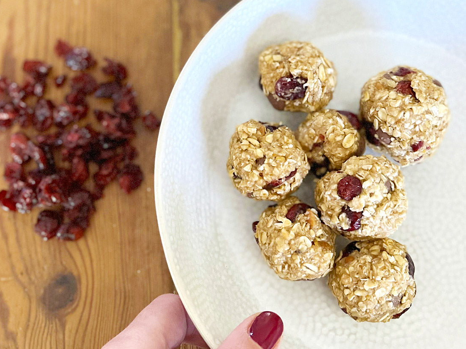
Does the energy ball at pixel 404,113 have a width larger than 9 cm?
Nope.
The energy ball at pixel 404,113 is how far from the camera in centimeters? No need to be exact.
24
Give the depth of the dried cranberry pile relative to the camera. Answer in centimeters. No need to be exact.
31
